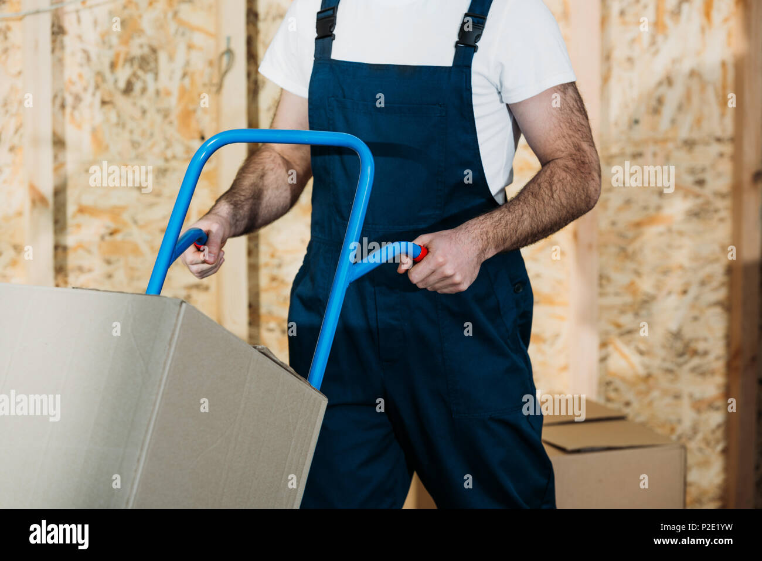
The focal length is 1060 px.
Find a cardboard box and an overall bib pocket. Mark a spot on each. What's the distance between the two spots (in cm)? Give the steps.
Cardboard box: pixel (612, 461), depth ≈ 218.6 cm
Overall bib pocket: pixel (389, 149), depth ≈ 178.8 cm
Offset in the image plane ≈ 75.1 cm
Depth offset = 218.6 - 178.8 = 39.8 cm
Distance = √(offset in the image plane² + depth offset²) = √(75.1² + 39.8²) = 85.0 cm
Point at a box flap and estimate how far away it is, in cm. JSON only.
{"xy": [602, 436], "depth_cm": 227.0}
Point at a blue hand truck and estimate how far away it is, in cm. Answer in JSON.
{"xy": [349, 238], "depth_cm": 151.4}
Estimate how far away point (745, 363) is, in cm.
265.4
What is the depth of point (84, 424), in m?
1.281
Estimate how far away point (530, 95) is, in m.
1.764
